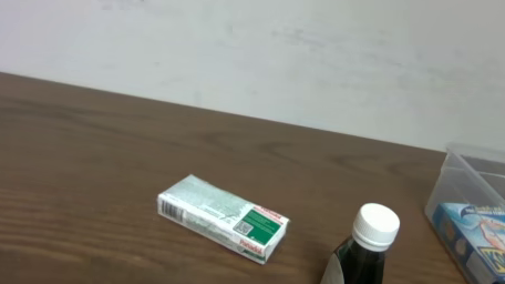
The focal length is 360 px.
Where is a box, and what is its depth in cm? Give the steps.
Location: (243, 225)
Edges: (169, 189), (278, 243)
Span in pixels = √((278 − 169)² + (243 − 189)²) = 122 px
True span ≈ 12.2 cm
Depth = focal length × true span / span in pixels = 360 × 12.2 / 122 = 36.0 cm
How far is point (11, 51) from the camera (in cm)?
52.1
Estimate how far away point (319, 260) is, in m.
0.363
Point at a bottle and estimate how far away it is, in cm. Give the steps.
Location: (351, 283)
Edges: (329, 261), (381, 281)
Span in pixels = √((381 − 329)² + (281 − 261)²) = 56 px
True span ≈ 4.2 cm
Depth = focal length × true span / span in pixels = 360 × 4.2 / 56 = 27.0 cm
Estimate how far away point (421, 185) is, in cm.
55.5
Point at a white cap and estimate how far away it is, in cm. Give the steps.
Location: (375, 225)
Edges: (365, 248), (386, 206)
Span in pixels = √((386 − 365)² + (248 − 206)²) = 47 px
True span ≈ 3.4 cm
Depth = focal length × true span / span in pixels = 360 × 3.4 / 47 = 26.0 cm
